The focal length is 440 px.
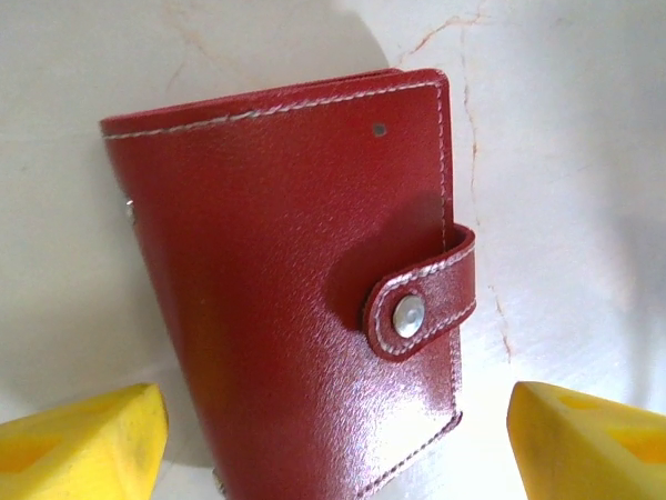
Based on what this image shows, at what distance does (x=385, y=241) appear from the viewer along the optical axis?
9.9cm

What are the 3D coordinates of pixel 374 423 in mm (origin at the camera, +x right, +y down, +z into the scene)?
(11, 44, 111)

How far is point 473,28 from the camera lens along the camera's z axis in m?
0.115

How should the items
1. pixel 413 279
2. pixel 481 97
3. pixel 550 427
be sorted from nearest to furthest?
pixel 550 427, pixel 413 279, pixel 481 97

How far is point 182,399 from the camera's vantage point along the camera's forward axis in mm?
113

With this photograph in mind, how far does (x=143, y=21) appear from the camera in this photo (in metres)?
0.084

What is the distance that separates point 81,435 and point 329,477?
2.45 inches

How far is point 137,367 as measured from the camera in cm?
10.5

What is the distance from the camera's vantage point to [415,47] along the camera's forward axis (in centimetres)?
11.0

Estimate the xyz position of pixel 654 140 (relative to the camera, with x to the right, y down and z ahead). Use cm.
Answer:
(11.9, -4.0, 16.0)

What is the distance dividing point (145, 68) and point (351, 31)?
0.047 metres

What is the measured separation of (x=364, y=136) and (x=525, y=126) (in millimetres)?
69

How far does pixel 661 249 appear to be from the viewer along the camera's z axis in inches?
7.18

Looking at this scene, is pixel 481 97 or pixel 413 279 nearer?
pixel 413 279

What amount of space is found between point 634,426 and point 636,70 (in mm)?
128

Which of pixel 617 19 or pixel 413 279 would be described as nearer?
pixel 413 279

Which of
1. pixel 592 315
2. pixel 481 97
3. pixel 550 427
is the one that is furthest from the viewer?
pixel 592 315

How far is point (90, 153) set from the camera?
87 millimetres

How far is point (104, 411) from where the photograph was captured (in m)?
0.078

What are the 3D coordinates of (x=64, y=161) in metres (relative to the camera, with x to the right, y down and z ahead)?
(-0.054, -0.018, 0.086)

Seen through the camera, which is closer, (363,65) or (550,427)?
(550,427)

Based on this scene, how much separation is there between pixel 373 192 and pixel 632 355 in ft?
0.573

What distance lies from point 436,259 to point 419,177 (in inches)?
0.77
